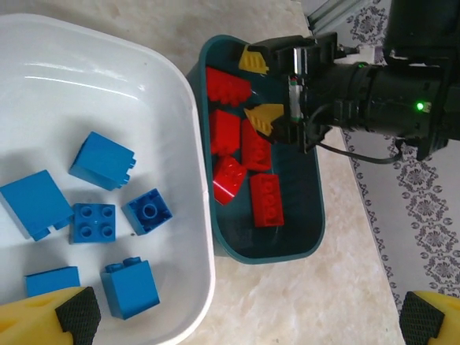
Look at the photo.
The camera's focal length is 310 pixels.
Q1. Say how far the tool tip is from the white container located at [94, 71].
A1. The separation between the fingertips and the white container located at [94, 71] measures 26.7 cm.

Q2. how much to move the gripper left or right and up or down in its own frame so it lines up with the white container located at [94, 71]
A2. Aligning the claw with the white container located at [94, 71] in the tool frame takes 13.8 cm to the left and 4.8 cm up.

